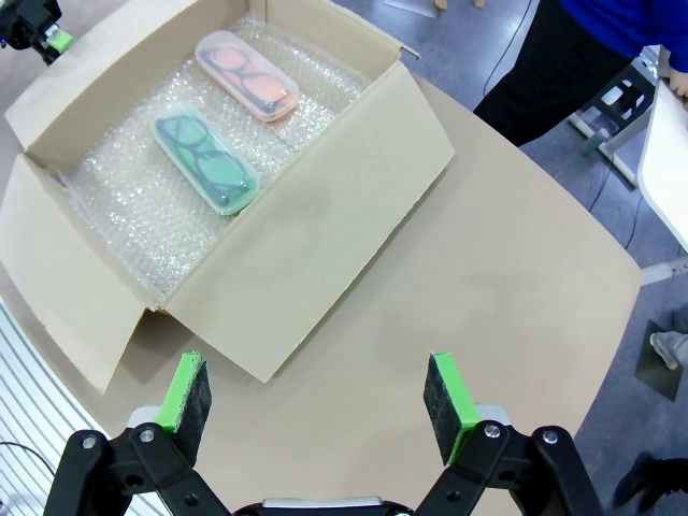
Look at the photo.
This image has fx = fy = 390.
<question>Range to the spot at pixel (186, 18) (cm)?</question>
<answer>38.3 cm</answer>
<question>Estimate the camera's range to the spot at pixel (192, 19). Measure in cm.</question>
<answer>39.3 cm</answer>
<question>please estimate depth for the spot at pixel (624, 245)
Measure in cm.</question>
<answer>149.4 cm</answer>
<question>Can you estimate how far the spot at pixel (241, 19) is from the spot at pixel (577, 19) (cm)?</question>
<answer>65.7 cm</answer>
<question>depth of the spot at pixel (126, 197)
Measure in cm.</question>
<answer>40.0 cm</answer>
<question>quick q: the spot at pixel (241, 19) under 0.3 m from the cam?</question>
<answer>no</answer>
